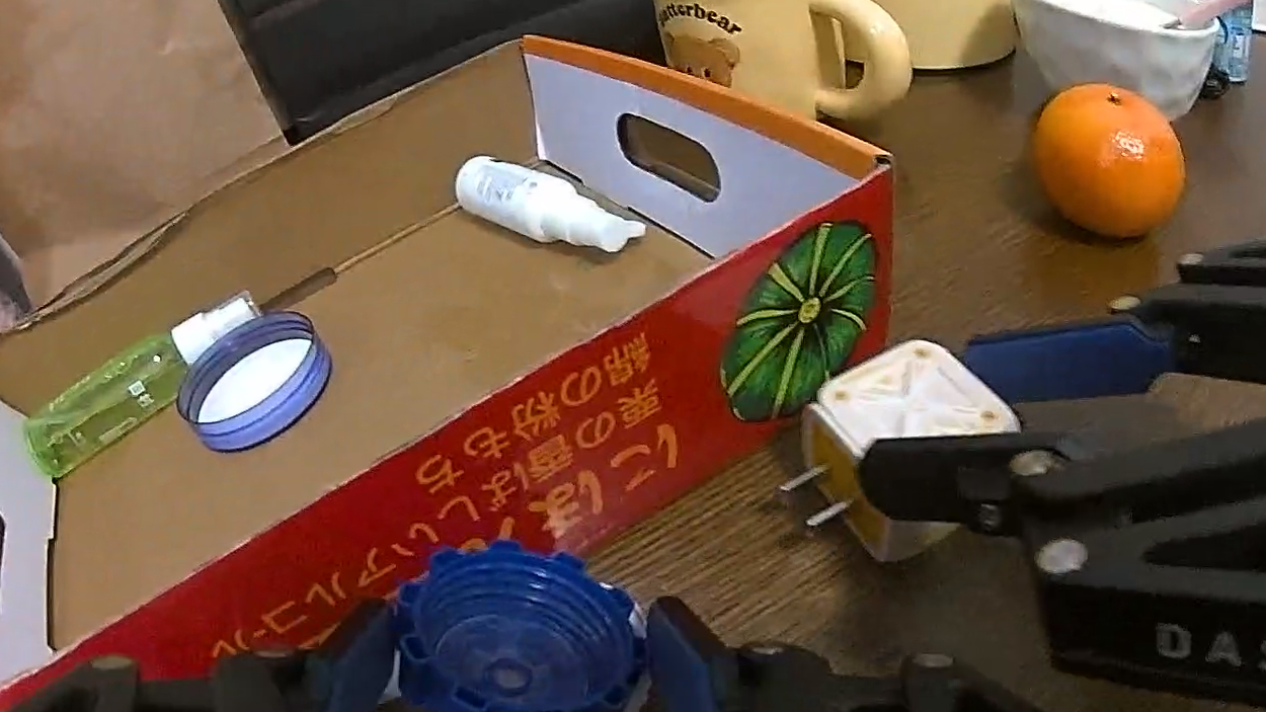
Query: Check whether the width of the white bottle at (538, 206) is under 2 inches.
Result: yes
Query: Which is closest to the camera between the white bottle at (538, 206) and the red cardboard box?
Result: the red cardboard box
